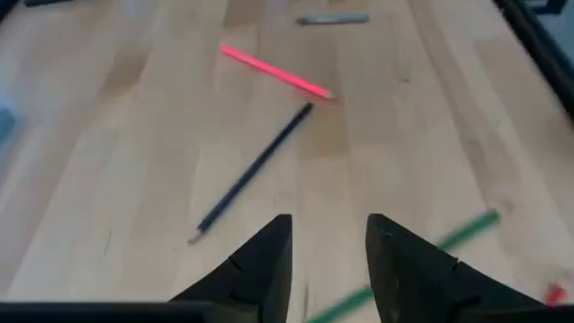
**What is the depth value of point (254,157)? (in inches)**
13.2 in

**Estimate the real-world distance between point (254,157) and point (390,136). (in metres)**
0.124 m

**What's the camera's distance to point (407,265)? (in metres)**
0.072 m

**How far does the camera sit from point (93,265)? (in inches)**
11.5 in

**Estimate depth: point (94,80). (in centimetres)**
45.8 cm

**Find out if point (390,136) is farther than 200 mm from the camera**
Yep

